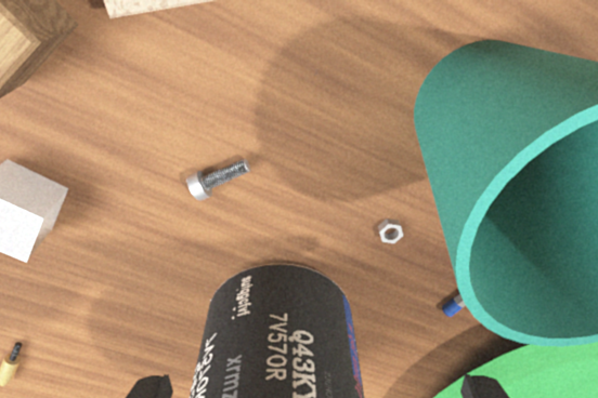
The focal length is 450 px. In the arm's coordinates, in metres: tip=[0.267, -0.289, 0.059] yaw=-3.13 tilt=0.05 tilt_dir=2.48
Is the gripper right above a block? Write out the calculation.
Block: at (13, 210)
Where the gripper would land: (307, 229)
Gap right in the picture ≈ -0.112 m
Gap up in the picture ≈ 0.028 m
Picture right, in the arm's axes = (cos(yaw), sin(yaw)) = (cos(-3.13), sin(-3.13)) = (-1.000, -0.012)
Picture up, in the arm's axes = (-sin(yaw), cos(yaw)) = (0.012, -1.000)
Move = gap right * picture right + gap up * picture up = -0.112 * (-1.000, -0.012) + 0.028 * (0.012, -1.000) = (0.112, -0.027) m
Goal = tip + move = (0.267, -0.289) + (0.112, -0.027) = (0.379, -0.316) m
Distance to move = sqrt(0.112^2 + (-0.027)^2) = 0.115 m
Lined up (within 0.02 m)? 0.115 >= 0.02, so no
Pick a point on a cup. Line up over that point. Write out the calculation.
Cup: at (559, 207)
Where the gripper would land: (307, 229)
Gap right in the picture ≈ 0.082 m
Gap up in the picture ≈ 0.036 m
Picture right, in the arm's axes = (cos(yaw), sin(yaw)) = (cos(-3.13), sin(-3.13)) = (-1.000, -0.012)
Picture up, in the arm's axes = (-sin(yaw), cos(yaw)) = (0.012, -1.000)
Move = gap right * picture right + gap up * picture up = 0.082 * (-1.000, -0.012) + 0.036 * (0.012, -1.000) = (-0.082, -0.037) m
Goal = tip + move = (0.267, -0.289) + (-0.082, -0.037) = (0.185, -0.326) m
Distance to move = sqrt((-0.082)^2 + (-0.037)^2) = 0.090 m
Lined up to begin with (within 0.02 m)? 0.090 >= 0.02, so no
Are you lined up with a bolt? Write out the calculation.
Bolt: at (219, 176)
Where the gripper would land: (307, 229)
Gap right in the picture ≈ -0.036 m
Gap up in the picture ≈ 0.031 m
Picture right, in the arm's axes = (cos(yaw), sin(yaw)) = (cos(-3.13), sin(-3.13)) = (-1.000, -0.012)
Picture up, in the arm's axes = (-sin(yaw), cos(yaw)) = (0.012, -1.000)
Move = gap right * picture right + gap up * picture up = -0.036 * (-1.000, -0.012) + 0.031 * (0.012, -1.000) = (0.036, -0.031) m
Goal = tip + move = (0.267, -0.289) + (0.036, -0.031) = (0.303, -0.320) m
Distance to move = sqrt(0.036^2 + (-0.031)^2) = 0.048 m
Lined up (within 0.02 m)? 0.048 >= 0.02, so no
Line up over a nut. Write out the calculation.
Nut: at (392, 236)
Where the gripper would land: (307, 229)
Gap right in the picture ≈ 0.038 m
Gap up in the picture ≈ -0.003 m
Picture right, in the arm's axes = (cos(yaw), sin(yaw)) = (cos(-3.13), sin(-3.13)) = (-1.000, -0.012)
Picture up, in the arm's axes = (-sin(yaw), cos(yaw)) = (0.012, -1.000)
Move = gap right * picture right + gap up * picture up = 0.038 * (-1.000, -0.012) + (-0.003) * (0.012, -1.000) = (-0.038, 0.003) m
Goal = tip + move = (0.267, -0.289) + (-0.038, 0.003) = (0.229, -0.286) m
Distance to move = sqrt((-0.038)^2 + 0.003^2) = 0.038 m
Lined up to begin with (within 0.02 m)? 0.038 >= 0.02, so no
